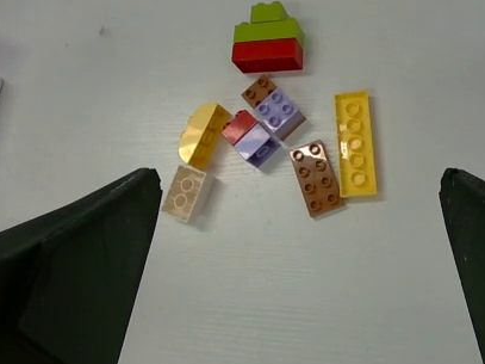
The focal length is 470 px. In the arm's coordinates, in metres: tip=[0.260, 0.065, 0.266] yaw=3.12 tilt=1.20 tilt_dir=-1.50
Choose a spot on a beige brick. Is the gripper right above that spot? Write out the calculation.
Beige brick: at (186, 190)
Spot straight below the gripper: (380, 238)
Offset right in the image ≈ -0.171 m
Offset up in the image ≈ 0.045 m
Image right, in the arm's axes = (cos(yaw), sin(yaw)) = (cos(3.12), sin(3.12)) = (-1.000, 0.022)
Image up, in the arm's axes = (-sin(yaw), cos(yaw)) = (-0.022, -1.000)
Move = offset right * image right + offset up * image up = -0.171 * (-1.000, 0.022) + 0.045 * (-0.022, -1.000) = (0.170, -0.049) m
Target = tip + move = (0.260, 0.065) + (0.170, -0.049) = (0.430, 0.016) m
Distance to move = sqrt(0.170^2 + (-0.049)^2) = 0.177 m
Lined up (within 0.02 m)? 0.177 >= 0.02, so no
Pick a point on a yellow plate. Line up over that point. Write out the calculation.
Yellow plate: at (356, 142)
Spot straight below the gripper: (380, 238)
Offset right in the image ≈ -0.015 m
Offset up in the image ≈ 0.084 m
Image right, in the arm's axes = (cos(yaw), sin(yaw)) = (cos(3.12), sin(3.12)) = (-1.000, 0.022)
Image up, in the arm's axes = (-sin(yaw), cos(yaw)) = (-0.022, -1.000)
Move = offset right * image right + offset up * image up = -0.015 * (-1.000, 0.022) + 0.084 * (-0.022, -1.000) = (0.013, -0.084) m
Target = tip + move = (0.260, 0.065) + (0.013, -0.084) = (0.273, -0.019) m
Distance to move = sqrt(0.013^2 + (-0.084)^2) = 0.085 m
Lined up before moving (within 0.02 m)? 0.085 >= 0.02, so no
